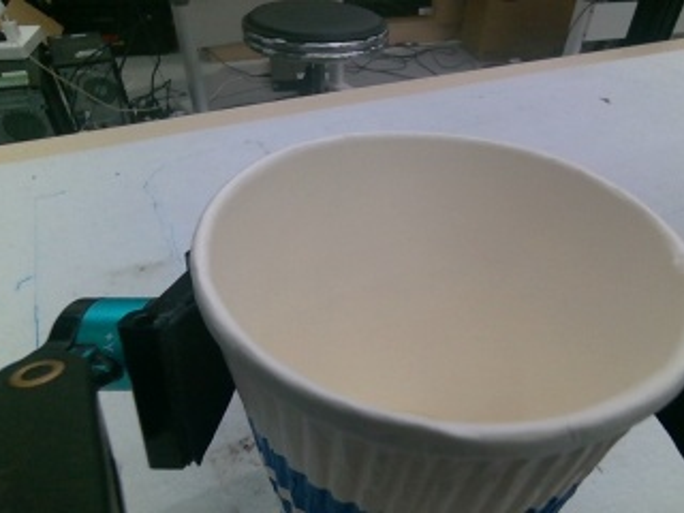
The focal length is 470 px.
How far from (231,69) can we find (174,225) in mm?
2274

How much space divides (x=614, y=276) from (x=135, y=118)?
160.1 centimetres

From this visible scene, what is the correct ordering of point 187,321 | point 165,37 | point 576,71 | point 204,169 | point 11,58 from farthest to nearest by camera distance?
point 165,37 → point 11,58 → point 576,71 → point 204,169 → point 187,321

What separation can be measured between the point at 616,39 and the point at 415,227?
2383mm

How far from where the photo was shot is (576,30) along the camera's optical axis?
1941 mm

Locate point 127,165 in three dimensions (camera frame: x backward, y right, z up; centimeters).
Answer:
(-28.7, -12.6, 5.4)

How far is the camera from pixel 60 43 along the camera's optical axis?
149.4 cm

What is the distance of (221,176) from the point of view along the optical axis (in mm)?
275

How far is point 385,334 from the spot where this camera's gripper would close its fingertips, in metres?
0.02

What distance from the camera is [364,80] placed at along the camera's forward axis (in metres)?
2.17

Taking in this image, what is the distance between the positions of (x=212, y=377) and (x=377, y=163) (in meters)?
0.05

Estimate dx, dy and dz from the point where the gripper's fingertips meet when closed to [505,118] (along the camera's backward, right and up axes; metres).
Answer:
(-0.221, 0.101, 0.110)

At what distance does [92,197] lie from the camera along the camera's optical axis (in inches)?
10.26

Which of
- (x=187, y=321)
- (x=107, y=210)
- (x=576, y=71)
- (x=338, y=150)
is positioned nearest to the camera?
(x=187, y=321)

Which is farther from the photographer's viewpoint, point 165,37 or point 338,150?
point 165,37

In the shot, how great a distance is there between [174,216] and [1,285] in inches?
3.00

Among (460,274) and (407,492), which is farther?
(460,274)

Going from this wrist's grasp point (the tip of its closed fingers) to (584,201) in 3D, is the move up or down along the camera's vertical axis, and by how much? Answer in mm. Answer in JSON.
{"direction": "up", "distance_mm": 18}

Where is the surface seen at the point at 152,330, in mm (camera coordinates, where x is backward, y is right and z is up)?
(-72, -28, -11)

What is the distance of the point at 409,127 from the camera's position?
322 millimetres

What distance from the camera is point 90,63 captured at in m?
1.38

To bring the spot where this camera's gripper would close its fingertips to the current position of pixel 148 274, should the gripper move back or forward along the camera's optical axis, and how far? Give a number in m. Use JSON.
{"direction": "forward", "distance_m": 0.100}

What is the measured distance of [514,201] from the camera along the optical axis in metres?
0.09

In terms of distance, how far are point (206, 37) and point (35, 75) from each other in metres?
0.58

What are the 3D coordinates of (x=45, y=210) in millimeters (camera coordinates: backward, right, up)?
(-252, -151, 24)

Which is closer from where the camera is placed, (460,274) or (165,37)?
(460,274)

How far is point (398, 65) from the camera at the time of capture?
2.35 metres
